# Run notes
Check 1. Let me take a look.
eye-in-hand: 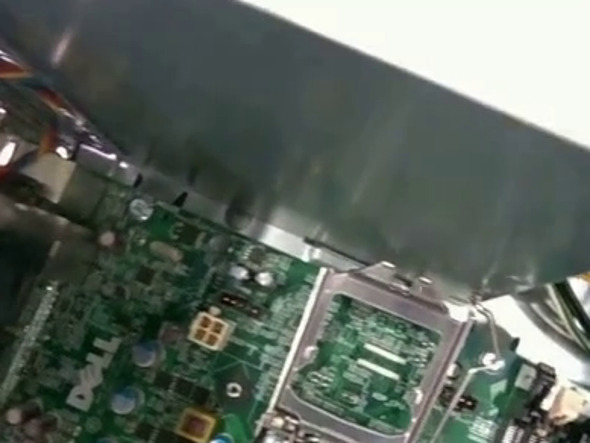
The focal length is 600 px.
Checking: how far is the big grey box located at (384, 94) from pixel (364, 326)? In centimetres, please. The segment joining the big grey box located at (384, 94) and pixel (364, 326) has a length of 13.6 centimeters.
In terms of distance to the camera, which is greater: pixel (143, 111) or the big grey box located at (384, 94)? When pixel (143, 111) and the big grey box located at (384, 94) are compared by camera distance, the farther is pixel (143, 111).
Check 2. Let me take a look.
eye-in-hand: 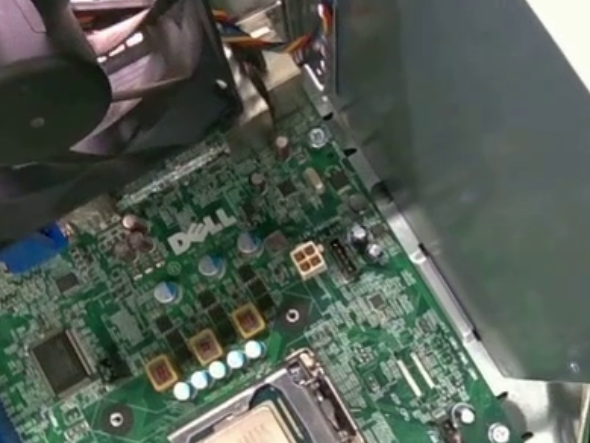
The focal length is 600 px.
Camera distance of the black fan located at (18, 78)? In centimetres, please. The black fan located at (18, 78) is at a depth of 13.1 centimeters.
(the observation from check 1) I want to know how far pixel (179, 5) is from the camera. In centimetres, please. Judging by eye, pixel (179, 5) is 8.3 centimeters from the camera.
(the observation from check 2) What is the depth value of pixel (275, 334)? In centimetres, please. The distance between the lens and pixel (275, 334) is 22.6 centimeters.
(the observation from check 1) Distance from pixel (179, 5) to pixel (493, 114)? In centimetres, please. The distance from pixel (493, 114) to pixel (179, 5) is 4.3 centimeters.
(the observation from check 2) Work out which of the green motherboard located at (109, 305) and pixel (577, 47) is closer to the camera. Looking at the green motherboard located at (109, 305) and pixel (577, 47), the camera sits closer to pixel (577, 47).
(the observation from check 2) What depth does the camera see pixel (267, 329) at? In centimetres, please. The depth of pixel (267, 329) is 22.6 centimeters.
